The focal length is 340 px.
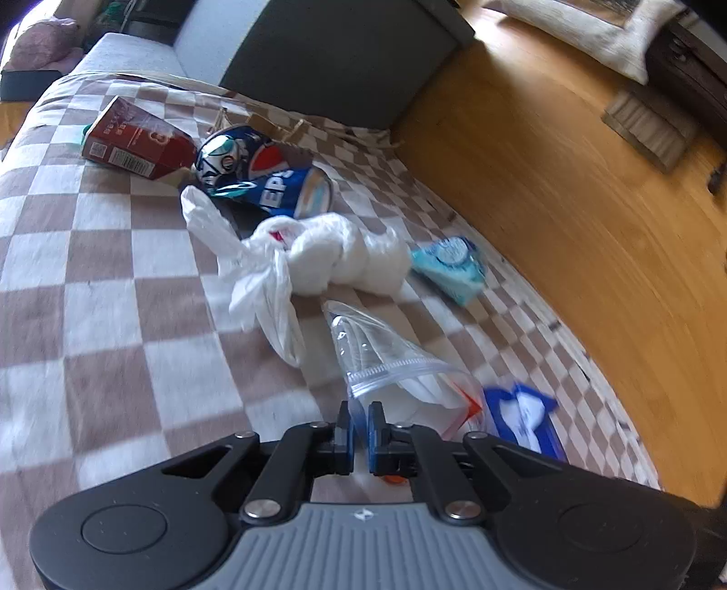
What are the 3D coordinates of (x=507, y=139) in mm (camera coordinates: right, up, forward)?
(238, 316, 457)

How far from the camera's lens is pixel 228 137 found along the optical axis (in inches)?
7.61

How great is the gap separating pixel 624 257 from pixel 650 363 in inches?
6.26

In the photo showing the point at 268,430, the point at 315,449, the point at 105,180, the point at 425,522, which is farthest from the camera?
the point at 105,180

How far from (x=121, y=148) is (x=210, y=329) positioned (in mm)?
151

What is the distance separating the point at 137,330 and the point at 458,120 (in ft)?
1.96

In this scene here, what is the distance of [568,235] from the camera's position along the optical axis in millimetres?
423

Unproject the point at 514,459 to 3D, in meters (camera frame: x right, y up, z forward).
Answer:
(0.041, -0.035, 0.081)

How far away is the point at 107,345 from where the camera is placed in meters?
0.11

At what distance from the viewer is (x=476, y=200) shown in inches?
20.21

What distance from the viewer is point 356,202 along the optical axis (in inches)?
14.50

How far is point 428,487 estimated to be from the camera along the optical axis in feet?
0.22

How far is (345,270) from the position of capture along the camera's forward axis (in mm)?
199

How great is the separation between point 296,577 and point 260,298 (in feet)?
0.44

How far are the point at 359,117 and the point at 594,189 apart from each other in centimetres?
41.0

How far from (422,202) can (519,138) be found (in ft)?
0.67

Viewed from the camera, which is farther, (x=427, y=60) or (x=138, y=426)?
(x=427, y=60)

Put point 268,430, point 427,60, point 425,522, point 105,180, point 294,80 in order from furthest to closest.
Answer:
point 427,60
point 294,80
point 105,180
point 268,430
point 425,522

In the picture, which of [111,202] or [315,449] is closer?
[315,449]

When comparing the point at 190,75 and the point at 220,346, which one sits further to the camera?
the point at 190,75

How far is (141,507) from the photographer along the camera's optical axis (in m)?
0.05

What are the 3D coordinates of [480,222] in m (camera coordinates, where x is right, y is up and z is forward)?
(0.193, 0.180, 0.516)

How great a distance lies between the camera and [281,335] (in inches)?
6.26
